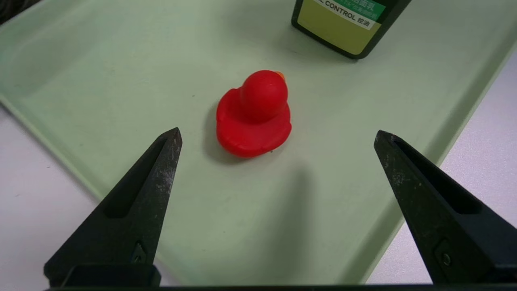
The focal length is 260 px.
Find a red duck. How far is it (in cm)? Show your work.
Pixel: (254, 114)
Edges: (248, 77), (256, 156)
Size in pixels = √((256 - 248)² + (156 - 77)²) = 79 px
Physical size ≈ 4.3 cm
Depth = focal length · physical size / size in pixels = 260 · 4.3 / 79 = 14.2 cm
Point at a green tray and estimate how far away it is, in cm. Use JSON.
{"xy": [81, 81], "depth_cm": 16.9}
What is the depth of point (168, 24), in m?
0.189
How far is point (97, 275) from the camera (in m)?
0.056
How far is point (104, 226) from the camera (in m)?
0.068
